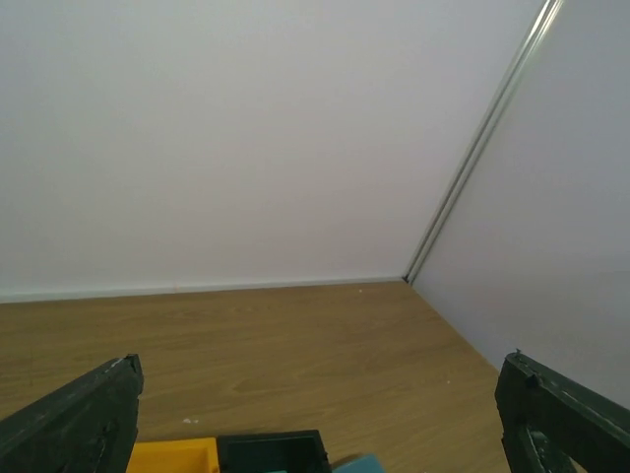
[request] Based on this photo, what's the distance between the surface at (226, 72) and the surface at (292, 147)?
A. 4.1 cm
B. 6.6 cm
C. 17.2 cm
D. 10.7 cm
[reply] C
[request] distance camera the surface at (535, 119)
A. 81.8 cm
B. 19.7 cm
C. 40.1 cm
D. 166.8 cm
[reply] A
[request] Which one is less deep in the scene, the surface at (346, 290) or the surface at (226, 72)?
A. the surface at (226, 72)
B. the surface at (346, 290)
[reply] A
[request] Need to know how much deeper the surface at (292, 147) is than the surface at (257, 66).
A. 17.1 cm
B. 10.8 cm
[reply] B
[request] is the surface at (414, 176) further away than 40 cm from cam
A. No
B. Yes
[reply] B
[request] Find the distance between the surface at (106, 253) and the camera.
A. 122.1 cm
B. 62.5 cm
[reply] B
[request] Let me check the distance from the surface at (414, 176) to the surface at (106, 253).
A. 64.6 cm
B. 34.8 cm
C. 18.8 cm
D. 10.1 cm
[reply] A
